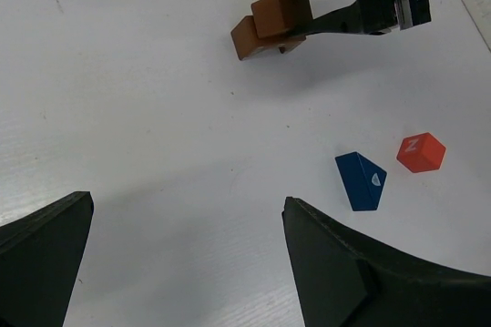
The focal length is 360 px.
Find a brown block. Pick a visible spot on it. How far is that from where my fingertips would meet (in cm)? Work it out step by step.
Where the fingertips would meet: at (184, 203), depth ≈ 14.9 cm
Brown block: at (283, 10), depth ≈ 28.9 cm
Forward = object depth − fingertip depth = 28.9 − 14.9 = 14.0 cm
Right of the fingertips ≈ 7.5 cm
Down from the fingertips ≈ -14.1 cm
Distance = √(forward² + right² + down²) = √(14.0² + 7.5² + (-14.1)²) = 21.2 cm
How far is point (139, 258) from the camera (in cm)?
27.0
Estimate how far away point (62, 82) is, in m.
0.272
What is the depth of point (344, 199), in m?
0.351
